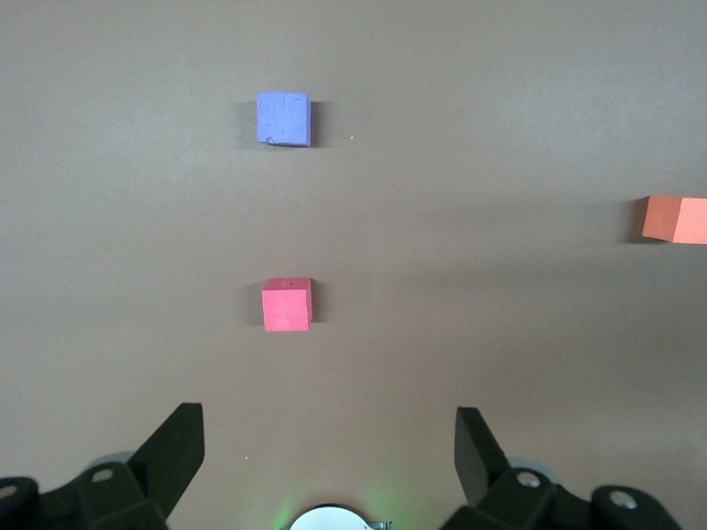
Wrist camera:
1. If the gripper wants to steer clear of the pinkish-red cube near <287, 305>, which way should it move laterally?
Right.
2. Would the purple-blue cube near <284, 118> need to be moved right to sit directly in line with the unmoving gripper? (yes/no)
Yes.
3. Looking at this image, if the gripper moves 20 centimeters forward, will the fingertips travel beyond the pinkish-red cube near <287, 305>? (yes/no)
No.
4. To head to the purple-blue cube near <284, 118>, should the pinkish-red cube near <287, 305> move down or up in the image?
Up.
